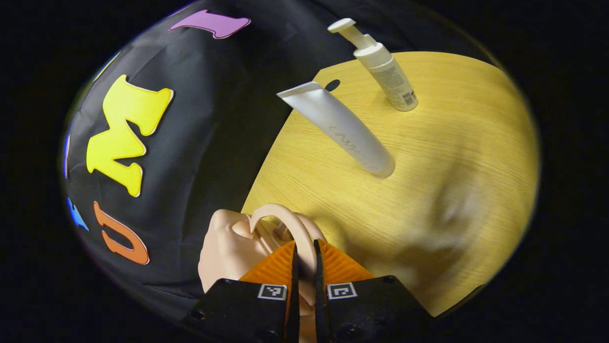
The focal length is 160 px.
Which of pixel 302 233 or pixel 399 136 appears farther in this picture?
pixel 399 136

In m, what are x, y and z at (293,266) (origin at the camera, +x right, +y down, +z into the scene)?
(-0.008, 0.072, 0.087)

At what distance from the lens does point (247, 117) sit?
1.219ft

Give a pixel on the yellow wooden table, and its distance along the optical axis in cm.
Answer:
(438,168), 14.3 cm

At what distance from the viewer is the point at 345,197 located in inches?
8.87

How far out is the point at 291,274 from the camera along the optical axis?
0.078 metres

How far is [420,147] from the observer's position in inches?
6.72

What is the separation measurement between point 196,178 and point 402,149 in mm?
446

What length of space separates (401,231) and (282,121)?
0.412 metres

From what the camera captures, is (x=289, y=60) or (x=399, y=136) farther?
(x=289, y=60)

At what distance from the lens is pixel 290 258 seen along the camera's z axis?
97 mm

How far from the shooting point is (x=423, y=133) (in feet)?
0.564

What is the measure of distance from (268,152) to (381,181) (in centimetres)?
32.4

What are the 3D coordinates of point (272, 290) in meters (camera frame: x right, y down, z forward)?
(-0.016, 0.067, 0.055)

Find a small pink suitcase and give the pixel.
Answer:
(224, 248)

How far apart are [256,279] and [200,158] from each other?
366mm

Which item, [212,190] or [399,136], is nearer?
[399,136]

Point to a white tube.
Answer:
(344, 133)

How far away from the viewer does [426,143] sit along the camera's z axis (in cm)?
16.5

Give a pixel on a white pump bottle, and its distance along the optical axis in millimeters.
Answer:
(386, 74), 137 millimeters

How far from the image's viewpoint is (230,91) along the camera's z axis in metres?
0.321
